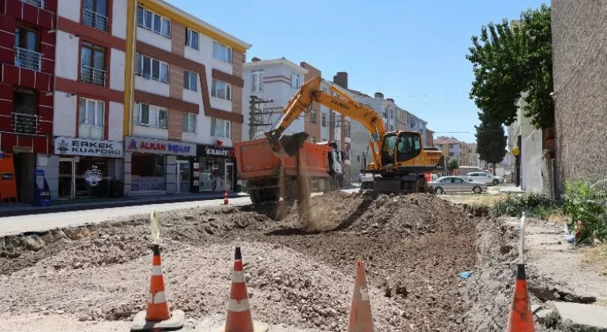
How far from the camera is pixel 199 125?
33969 mm

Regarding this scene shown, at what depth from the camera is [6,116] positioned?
21.3 m

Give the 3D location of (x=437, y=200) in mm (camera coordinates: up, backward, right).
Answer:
(-1098, -15242, 4277)

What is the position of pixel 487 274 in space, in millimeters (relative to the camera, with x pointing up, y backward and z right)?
(-1468, -6449, 2482)

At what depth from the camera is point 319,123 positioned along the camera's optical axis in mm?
54375

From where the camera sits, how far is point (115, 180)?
2703 cm

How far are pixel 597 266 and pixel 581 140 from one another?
23.5 ft

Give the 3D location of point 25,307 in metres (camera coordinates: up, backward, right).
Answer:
(-1.66, -5.60, -3.26)

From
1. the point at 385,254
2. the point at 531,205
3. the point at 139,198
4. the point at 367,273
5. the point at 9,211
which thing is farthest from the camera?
the point at 139,198

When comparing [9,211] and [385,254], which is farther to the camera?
[9,211]

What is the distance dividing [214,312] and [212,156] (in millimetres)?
30389

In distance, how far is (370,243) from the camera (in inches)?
412

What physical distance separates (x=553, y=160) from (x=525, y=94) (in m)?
9.42

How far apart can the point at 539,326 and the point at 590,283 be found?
5.50ft

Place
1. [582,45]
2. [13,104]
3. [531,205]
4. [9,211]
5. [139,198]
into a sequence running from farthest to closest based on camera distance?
[139,198] > [13,104] > [9,211] > [531,205] > [582,45]

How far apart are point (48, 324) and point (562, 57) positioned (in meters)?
14.8

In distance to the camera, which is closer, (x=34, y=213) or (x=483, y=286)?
(x=483, y=286)

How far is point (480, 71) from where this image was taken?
62.6 ft

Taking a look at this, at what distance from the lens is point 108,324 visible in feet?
16.1

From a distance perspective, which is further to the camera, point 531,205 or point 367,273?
point 531,205

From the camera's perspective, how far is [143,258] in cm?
799

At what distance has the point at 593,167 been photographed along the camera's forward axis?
10.9m

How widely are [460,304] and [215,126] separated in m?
31.1
